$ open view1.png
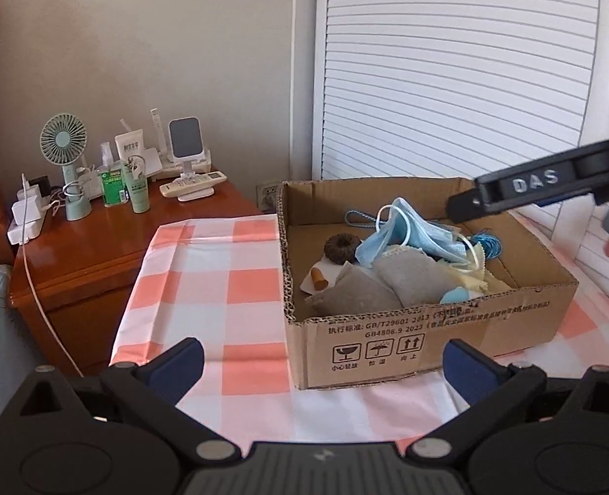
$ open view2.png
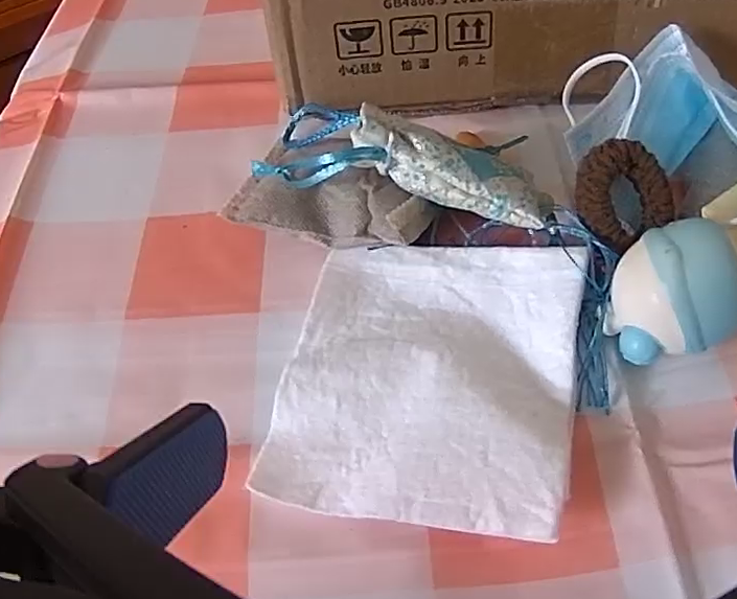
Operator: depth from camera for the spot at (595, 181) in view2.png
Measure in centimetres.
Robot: 27.6
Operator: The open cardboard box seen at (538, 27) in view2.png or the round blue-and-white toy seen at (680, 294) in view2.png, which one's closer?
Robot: round blue-and-white toy
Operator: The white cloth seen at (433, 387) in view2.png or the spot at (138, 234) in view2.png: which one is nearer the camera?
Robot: white cloth seen at (433, 387) in view2.png
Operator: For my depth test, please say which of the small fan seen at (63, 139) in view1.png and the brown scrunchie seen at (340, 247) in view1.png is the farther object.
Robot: small fan
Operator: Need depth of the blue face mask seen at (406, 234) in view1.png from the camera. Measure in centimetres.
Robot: 38.1
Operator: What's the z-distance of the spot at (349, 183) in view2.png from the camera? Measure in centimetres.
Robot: 30.3
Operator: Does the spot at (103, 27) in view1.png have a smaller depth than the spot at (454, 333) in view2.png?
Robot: No
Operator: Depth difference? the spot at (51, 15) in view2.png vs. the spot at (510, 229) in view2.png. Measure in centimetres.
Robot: 31.9
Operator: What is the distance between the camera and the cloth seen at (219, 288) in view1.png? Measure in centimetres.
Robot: 38.3
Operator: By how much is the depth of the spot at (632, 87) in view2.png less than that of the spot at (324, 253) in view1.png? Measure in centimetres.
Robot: 12.2
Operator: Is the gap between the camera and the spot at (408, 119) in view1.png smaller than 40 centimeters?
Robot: No
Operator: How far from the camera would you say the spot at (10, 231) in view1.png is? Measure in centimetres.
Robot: 54.7
